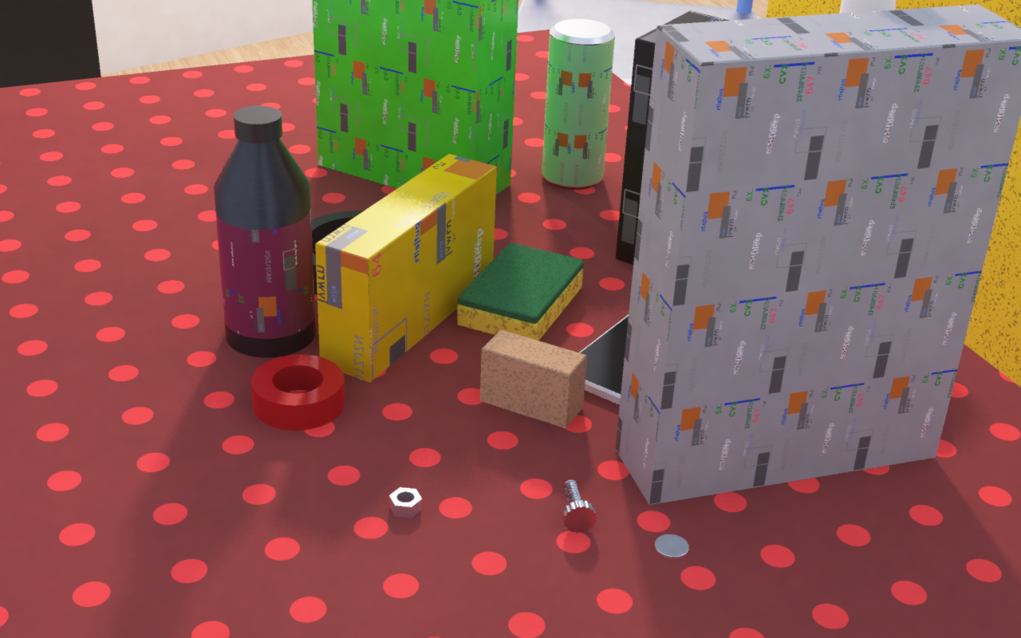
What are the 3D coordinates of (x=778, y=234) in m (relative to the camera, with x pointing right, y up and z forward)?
(0.142, 0.045, 0.724)

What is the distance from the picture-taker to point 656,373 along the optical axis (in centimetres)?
76.2

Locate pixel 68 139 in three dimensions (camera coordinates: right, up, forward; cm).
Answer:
(-38.9, 15.9, 120.6)

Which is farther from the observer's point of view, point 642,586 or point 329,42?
point 329,42

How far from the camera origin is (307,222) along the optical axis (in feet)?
2.920

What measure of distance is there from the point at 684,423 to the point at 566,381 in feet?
0.317

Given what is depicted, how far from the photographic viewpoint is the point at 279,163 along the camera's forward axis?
0.864 meters

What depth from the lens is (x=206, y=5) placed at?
3.454m

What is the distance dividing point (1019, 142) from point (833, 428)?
59.3cm

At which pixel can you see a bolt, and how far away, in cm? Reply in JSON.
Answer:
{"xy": [577, 510], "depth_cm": 76.7}

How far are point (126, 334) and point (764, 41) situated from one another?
0.486 metres

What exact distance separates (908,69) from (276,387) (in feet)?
1.374

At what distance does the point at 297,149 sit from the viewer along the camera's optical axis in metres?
1.206

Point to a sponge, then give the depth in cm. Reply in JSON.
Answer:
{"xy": [520, 292], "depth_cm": 95.8}

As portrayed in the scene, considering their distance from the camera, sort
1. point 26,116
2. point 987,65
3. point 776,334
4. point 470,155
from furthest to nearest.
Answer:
point 26,116 → point 470,155 → point 776,334 → point 987,65

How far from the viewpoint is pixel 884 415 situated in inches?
32.18

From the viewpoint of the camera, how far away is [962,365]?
0.944 metres

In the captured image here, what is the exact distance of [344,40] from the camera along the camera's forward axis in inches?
43.48

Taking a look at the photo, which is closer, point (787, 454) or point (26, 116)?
point (787, 454)
